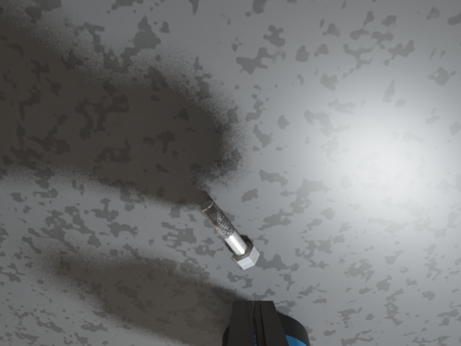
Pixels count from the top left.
I want to touch the bolt. How should I move, in my own frame? Answer in a sentence. Answer: Using the gripper's own axes, the move from the fingertips to the bolt is 1.3 cm to the left, 1.2 cm up and 3.9 cm forward.
Determine the left-right offset of the surface at x=27, y=99 from the fingertips. Answer in a sentence. Answer: In the left-right direction, the surface at x=27, y=99 is displaced from the claw by 10.3 cm to the left.
Tell me the distance from the viewpoint to the surface at x=307, y=272. Answer in a sentence. Answer: The estimated depth of the surface at x=307, y=272 from the camera is 18.4 cm.
how much further does the gripper need to advance to be level with the surface at x=27, y=99
Answer in a sentence. Answer: The approach-axis offset between the TCP and the surface at x=27, y=99 is 5.0 cm.
I'm trying to aim at the surface at x=180, y=326 — tell me the sideways and up/down shift. Answer in a sentence. Answer: The in-plane displacement between the gripper axis and the surface at x=180, y=326 amounts to 4.4 cm to the left and 8.0 cm down.
For alignment with the surface at x=307, y=272, would you move the gripper left or right? Answer in a sentence. Answer: The surface at x=307, y=272 lies to the gripper's right.
